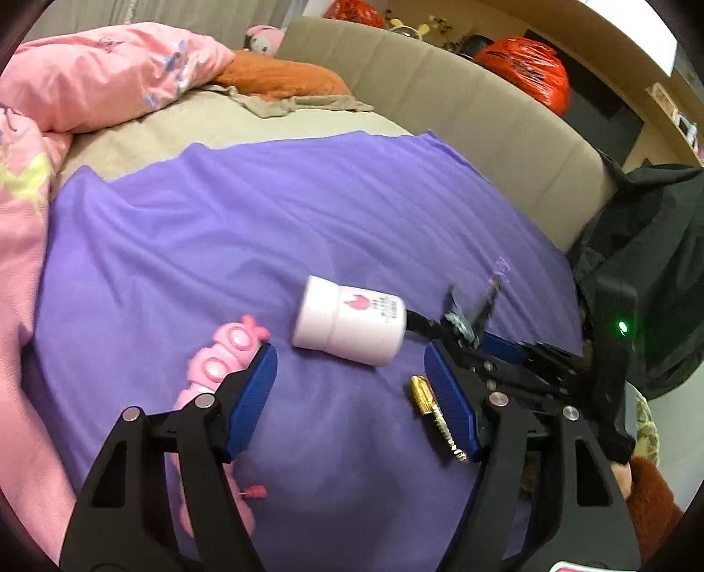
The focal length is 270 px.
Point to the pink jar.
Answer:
(352, 325)

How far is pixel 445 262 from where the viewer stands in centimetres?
30.4

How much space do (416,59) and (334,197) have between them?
2.469ft

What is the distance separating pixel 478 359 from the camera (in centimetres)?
17.2

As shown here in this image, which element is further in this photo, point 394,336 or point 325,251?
point 325,251

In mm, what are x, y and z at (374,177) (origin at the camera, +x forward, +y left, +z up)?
(390, -39, 158)

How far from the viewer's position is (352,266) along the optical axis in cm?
24.1

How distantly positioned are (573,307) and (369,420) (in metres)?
0.469

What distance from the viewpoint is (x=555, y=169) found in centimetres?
55.7

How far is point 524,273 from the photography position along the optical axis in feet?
1.237

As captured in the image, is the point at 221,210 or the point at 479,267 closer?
the point at 221,210

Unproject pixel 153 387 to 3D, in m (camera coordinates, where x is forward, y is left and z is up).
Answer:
(0.117, 0.113, -0.062)

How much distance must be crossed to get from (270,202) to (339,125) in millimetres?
410

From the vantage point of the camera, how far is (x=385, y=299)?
179mm

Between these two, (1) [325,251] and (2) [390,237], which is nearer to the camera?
(1) [325,251]

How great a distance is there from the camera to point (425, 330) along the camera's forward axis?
208 mm

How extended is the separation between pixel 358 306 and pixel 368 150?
0.405 metres

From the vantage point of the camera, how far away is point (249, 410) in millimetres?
78
